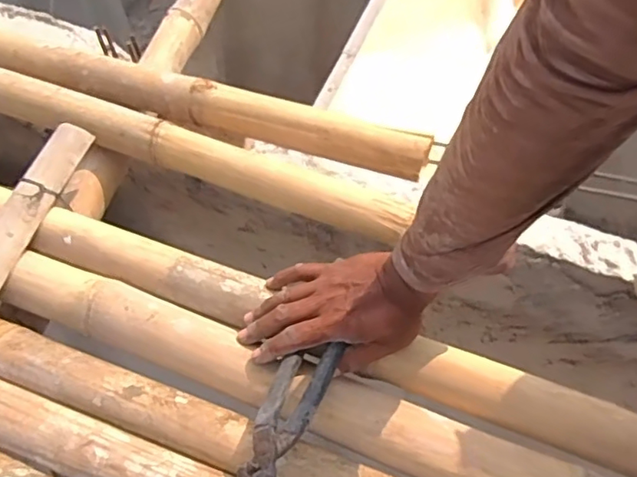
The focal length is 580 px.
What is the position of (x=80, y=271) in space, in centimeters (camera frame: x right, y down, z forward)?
(-25.3, 3.6, 60.2)

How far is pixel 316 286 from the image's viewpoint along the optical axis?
0.538 m

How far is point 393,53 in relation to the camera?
76.30 inches

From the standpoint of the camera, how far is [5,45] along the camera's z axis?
797mm

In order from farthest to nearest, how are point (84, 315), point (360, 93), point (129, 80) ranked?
point (360, 93) > point (129, 80) > point (84, 315)

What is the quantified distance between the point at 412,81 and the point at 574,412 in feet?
4.843

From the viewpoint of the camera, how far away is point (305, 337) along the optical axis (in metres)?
0.505

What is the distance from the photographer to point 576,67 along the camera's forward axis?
30.1cm

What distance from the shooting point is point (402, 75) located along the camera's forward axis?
1.866 metres

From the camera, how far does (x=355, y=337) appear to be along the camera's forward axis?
510 millimetres

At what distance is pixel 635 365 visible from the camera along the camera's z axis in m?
0.809

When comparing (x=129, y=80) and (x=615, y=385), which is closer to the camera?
(x=129, y=80)

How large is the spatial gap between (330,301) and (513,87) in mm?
257

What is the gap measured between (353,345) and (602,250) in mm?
436

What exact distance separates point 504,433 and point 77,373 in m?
0.409

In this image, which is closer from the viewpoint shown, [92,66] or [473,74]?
[92,66]

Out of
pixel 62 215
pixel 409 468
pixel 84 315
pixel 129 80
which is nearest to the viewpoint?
pixel 409 468

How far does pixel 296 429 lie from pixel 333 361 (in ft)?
0.236

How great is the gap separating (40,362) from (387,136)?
0.448m

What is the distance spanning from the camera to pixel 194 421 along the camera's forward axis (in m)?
0.512

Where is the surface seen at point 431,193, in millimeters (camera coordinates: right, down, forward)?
(84, -31, 441)

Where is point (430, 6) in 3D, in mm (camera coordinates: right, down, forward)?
(376, -776, 2096)

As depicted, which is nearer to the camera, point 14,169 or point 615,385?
point 615,385
